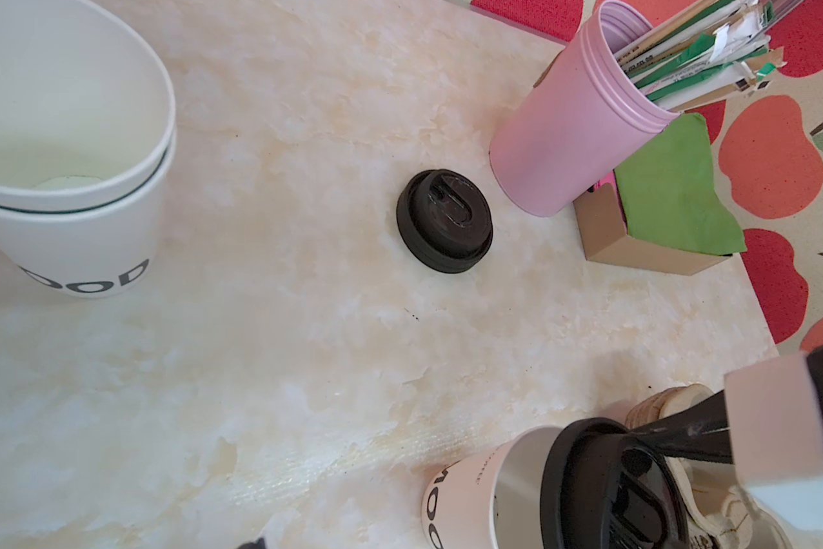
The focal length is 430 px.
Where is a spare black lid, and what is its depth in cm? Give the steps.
Pixel: (444, 219)
Opposite edges: (412, 253), (477, 187)
Apparent span = √((477 - 412)² + (253 - 187)²) = 93 px
Actual span ≈ 8.5 cm
Distance from the camera = focal length · actual span / apparent span = 430 · 8.5 / 93 = 39.3 cm
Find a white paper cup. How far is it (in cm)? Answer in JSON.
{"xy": [471, 524], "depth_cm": 23.1}
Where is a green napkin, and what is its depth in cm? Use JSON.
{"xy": [677, 202], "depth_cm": 55.3}
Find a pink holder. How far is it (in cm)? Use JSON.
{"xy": [570, 142], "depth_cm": 38.2}
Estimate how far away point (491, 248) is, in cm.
41.9
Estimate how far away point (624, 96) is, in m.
0.340
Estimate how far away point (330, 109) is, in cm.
37.4
